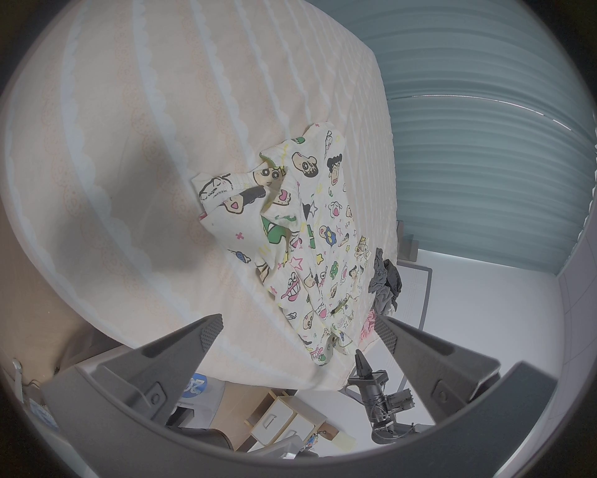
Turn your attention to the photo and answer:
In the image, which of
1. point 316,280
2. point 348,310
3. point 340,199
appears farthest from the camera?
point 348,310

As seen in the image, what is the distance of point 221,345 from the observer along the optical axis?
0.578 feet

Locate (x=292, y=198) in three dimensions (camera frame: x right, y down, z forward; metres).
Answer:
(-0.007, -0.042, 0.165)

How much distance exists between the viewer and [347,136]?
0.370 metres

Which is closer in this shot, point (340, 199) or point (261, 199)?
point (261, 199)

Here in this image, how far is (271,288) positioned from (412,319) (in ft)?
5.318

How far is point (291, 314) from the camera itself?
0.831 feet

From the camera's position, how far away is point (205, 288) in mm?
154

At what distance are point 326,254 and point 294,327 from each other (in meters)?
0.156

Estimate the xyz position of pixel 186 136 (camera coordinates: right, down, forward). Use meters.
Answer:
(-0.104, -0.096, 0.115)

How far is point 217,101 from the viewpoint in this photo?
127 millimetres

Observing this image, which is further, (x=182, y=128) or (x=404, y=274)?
(x=404, y=274)

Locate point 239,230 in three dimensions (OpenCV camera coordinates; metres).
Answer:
(-0.058, -0.009, 0.154)

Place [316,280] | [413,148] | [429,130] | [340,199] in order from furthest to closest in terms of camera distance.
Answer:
[413,148], [429,130], [340,199], [316,280]

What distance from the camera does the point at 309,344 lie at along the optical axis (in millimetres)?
336

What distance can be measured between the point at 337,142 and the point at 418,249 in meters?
2.160

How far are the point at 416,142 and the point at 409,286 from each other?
1400 millimetres

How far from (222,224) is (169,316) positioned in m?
0.111

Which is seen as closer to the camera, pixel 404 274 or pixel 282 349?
pixel 282 349

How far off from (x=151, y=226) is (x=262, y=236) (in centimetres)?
10.9

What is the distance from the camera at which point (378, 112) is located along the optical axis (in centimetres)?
60.9

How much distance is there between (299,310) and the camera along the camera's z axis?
266 millimetres

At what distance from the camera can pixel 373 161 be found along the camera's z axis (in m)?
0.573
